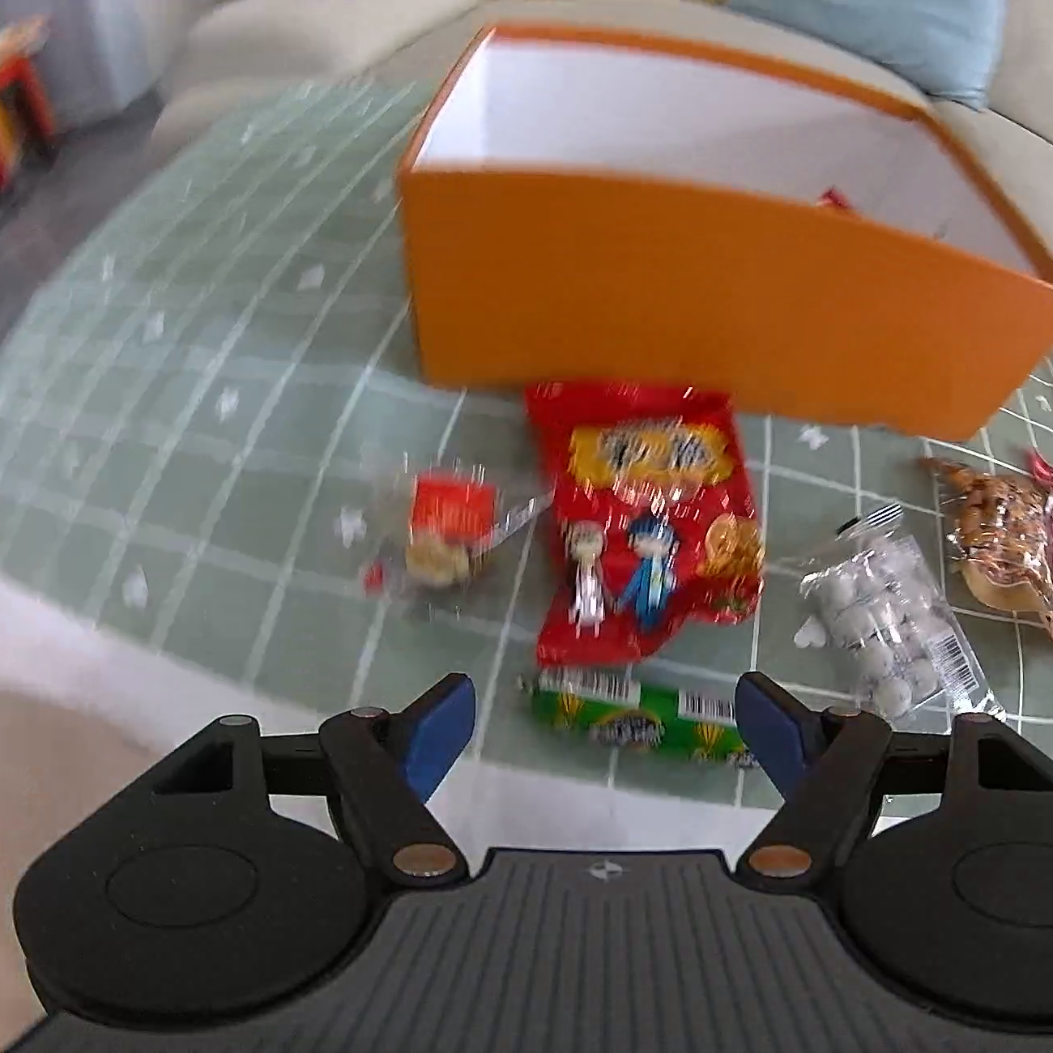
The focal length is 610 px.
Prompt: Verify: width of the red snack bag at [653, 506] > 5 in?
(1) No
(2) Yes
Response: (1)

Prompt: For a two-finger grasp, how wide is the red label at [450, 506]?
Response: 1.0 in

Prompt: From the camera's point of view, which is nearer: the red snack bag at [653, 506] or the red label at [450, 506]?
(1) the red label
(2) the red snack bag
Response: (1)

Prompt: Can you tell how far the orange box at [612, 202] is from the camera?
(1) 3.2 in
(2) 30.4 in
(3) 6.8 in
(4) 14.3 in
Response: (3)

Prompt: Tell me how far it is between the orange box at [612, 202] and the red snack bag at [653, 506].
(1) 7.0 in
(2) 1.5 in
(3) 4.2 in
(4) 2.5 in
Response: (3)

